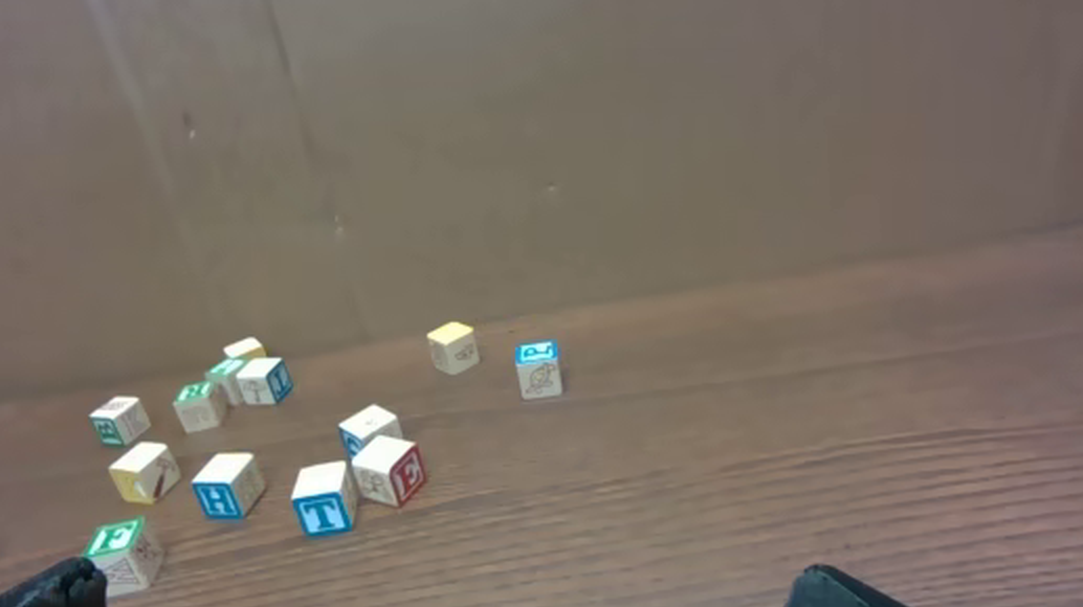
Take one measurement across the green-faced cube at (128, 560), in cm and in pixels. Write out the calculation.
Real size ≈ 4.1 cm
Edges: (109, 526), (143, 586)
Size in pixels = √((143 - 109)² + (586 - 526)²) = 69 px
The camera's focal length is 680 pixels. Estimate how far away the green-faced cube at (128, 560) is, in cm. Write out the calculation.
Distance from the camera = focal length × real size / size in pixels = 680 × 4.1 / 69 = 40.4 cm
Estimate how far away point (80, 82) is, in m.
0.569
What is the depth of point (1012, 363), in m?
0.416
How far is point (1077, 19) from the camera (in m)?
0.502
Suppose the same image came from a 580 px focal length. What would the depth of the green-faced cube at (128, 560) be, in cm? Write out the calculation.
Distance from the camera = focal length × real size / size in pixels = 580 × 4.1 / 69 = 34.5 cm
